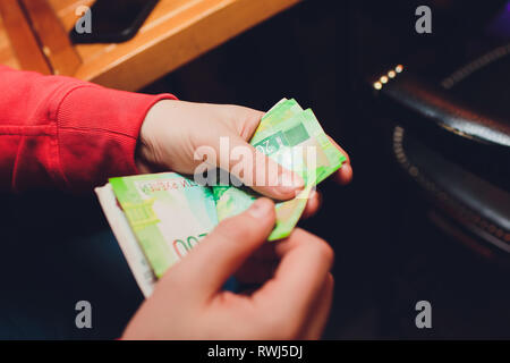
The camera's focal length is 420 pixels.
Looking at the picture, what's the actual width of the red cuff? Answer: ~6.7 cm.
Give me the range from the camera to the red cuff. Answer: ~27.6 cm.
